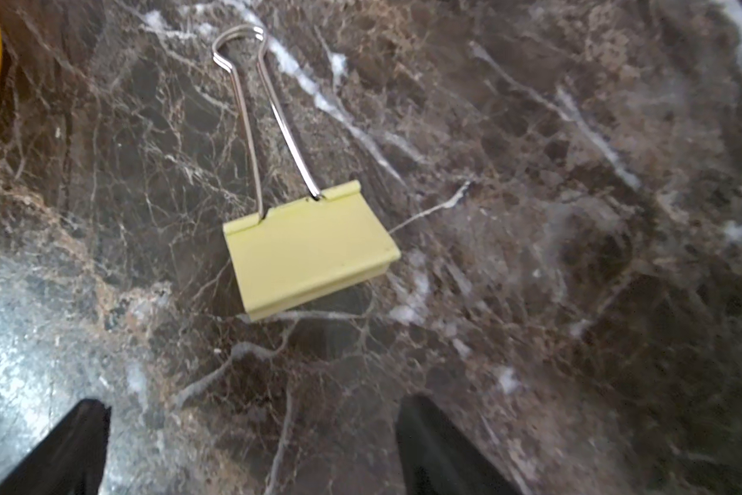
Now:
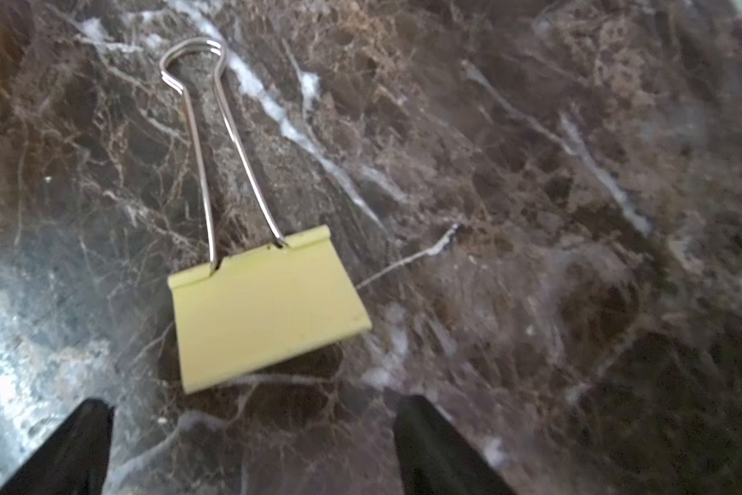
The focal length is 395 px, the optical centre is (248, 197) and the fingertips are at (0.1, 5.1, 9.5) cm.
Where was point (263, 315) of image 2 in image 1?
[307, 252]
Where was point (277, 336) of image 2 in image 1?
[321, 267]
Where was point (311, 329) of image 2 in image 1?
[349, 260]
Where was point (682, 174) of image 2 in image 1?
[666, 136]
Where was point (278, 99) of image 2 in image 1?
[312, 76]
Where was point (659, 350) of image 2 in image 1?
[652, 290]
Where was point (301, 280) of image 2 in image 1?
[337, 225]
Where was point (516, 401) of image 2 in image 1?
[526, 335]
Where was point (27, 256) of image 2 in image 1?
[101, 211]
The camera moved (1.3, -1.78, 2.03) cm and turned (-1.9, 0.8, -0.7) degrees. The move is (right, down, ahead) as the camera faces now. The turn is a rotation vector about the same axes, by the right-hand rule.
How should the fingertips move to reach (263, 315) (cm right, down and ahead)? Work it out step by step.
Match in image 1: (307, 252)
Lens distortion: small
Corrected for the turn = (307, 252) rotated by (1.9, -0.8, 0.7) degrees = (301, 239)
Parallax in y = 239 − 315 = -76 px
Pixels from centre = 239 − 197 = 42 px
Depth = (focal length × move down − pixels from centre × move ahead) / parallax = (395 × (-1.78) − 42 × 2.03) / (-76) = (-703.1 − 85.26) / (-76) = -788.36 / (-76) = 10.4 cm
Right of the camera ≈ 0.4 cm
Down from the camera ≈ 2.9 cm
Offset = (right, down, depth) − fingertips = (0.4, 2.9, 10.4) − (0.1, 5.1, 9.5) = (0.3, -2.2, 0.9) cm
Is that point where the fingertips would close? no
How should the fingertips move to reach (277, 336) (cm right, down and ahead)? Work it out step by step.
Match in image 1: (321, 267)
Lens distortion: small
Corrected for the turn = (321, 267) rotated by (1.9, -0.8, 0.7) degrees = (314, 254)
Parallax in y = 254 − 336 = -82 px
Pixels from centre = 254 − 197 = 57 px
Depth = (focal length × move down − pixels from centre × move ahead) / parallax = (395 × (-1.78) − 57 × 2.03) / (-82) = (-703.1 − 115.71) / (-82) = -818.81 / (-82) = 10.0 cm
Right of the camera ≈ 0.7 cm
Down from the camera ≈ 3.3 cm
Offset = (right, down, depth) − fingertips = (0.7, 3.3, 10.0) − (0.1, 5.1, 9.5) = (0.6, -1.8, 0.5) cm
Is that point where the fingertips would close? maybe
